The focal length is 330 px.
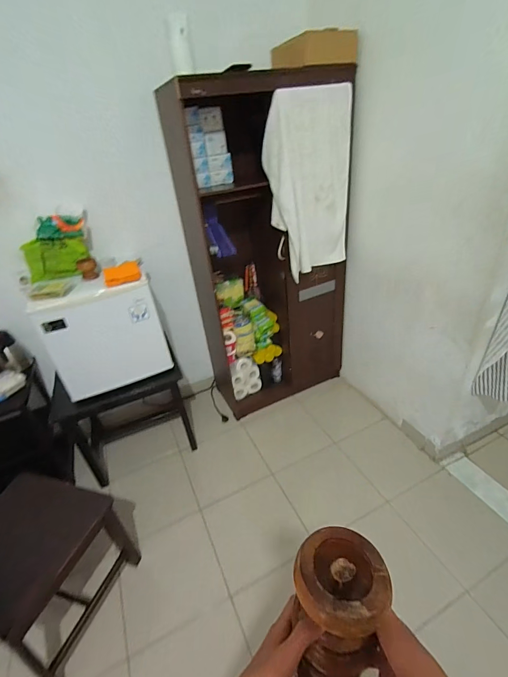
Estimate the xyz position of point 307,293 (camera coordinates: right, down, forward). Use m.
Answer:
(0.289, -0.243, 1.789)

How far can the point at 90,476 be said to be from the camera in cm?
167.5

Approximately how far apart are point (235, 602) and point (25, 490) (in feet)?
2.953

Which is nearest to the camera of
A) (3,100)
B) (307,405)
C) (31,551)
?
(31,551)

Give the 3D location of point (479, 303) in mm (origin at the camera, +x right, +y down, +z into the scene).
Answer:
(808, -126, 1187)

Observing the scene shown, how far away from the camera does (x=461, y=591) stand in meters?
1.226

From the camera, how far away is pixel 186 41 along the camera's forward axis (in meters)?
1.195

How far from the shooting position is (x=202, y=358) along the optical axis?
212.6 centimetres

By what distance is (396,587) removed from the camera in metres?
1.296

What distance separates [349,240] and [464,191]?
2.207 ft

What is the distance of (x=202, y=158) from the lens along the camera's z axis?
150.7 centimetres

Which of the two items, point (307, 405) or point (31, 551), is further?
point (307, 405)

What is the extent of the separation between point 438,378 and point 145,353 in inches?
51.65

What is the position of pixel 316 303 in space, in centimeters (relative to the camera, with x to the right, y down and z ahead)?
(35.3, -19.5, 185.8)

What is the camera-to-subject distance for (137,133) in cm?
159.3

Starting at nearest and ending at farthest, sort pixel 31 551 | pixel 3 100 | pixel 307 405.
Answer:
pixel 31 551
pixel 3 100
pixel 307 405

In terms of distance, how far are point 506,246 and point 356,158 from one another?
0.848 m

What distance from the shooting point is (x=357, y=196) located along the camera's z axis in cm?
167.2

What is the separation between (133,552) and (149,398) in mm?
801

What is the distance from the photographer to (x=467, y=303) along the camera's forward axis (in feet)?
3.986

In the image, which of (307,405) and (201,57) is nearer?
(201,57)

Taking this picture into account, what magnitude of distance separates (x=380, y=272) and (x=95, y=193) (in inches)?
56.65
